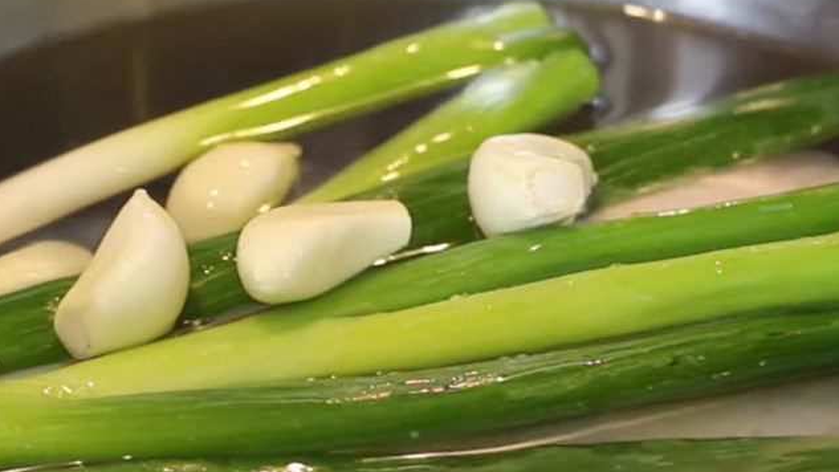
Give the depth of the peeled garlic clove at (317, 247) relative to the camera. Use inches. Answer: 15.9 inches
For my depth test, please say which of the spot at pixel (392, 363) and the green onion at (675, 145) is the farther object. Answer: the green onion at (675, 145)
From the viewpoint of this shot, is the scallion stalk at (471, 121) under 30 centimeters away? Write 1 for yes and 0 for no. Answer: 0
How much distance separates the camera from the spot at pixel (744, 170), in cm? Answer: 46.5 centimeters
